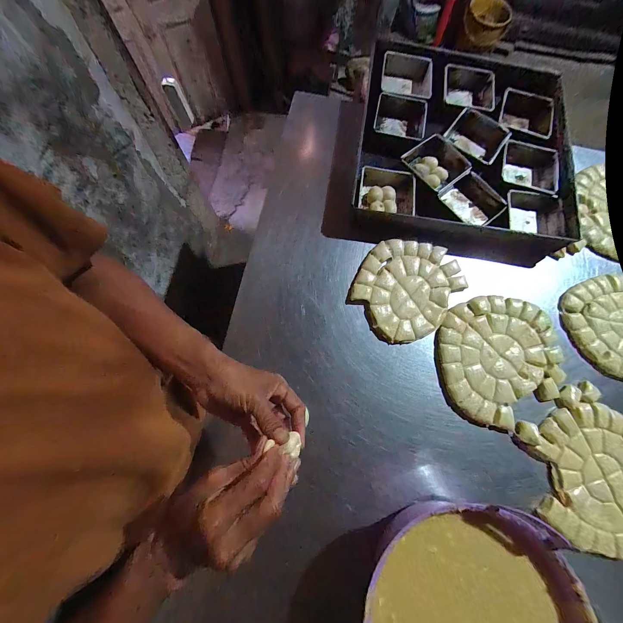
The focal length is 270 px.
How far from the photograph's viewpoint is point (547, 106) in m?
0.620

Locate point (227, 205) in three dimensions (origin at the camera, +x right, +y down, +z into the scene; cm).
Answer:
(-46.4, -58.5, 149.1)

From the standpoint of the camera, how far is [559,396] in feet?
1.631

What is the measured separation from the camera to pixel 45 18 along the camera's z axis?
51.2cm

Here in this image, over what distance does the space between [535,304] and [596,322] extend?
111mm

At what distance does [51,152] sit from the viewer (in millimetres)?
570

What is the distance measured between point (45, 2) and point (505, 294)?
103.8 cm

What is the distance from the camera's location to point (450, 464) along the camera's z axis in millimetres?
480

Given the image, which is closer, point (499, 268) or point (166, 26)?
point (499, 268)

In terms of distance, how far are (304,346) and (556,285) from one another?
20.92 inches

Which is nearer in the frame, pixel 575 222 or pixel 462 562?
pixel 462 562

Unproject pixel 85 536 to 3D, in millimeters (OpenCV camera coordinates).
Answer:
(-189, 188, 226)

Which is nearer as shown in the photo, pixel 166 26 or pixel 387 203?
pixel 387 203

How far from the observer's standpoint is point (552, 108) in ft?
2.005

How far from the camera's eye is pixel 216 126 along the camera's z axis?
1.709 metres

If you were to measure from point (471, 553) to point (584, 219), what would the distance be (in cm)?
69.0

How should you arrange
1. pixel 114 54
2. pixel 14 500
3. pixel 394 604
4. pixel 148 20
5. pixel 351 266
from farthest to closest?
pixel 148 20, pixel 114 54, pixel 351 266, pixel 394 604, pixel 14 500

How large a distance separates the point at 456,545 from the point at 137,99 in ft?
4.026

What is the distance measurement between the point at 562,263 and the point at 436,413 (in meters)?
0.420

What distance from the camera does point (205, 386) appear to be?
12.17 inches

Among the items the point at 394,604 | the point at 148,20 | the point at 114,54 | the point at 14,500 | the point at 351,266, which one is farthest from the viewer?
the point at 148,20

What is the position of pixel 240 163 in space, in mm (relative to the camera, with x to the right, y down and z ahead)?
(-398, -832, 1522)

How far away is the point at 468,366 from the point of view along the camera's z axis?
505 mm
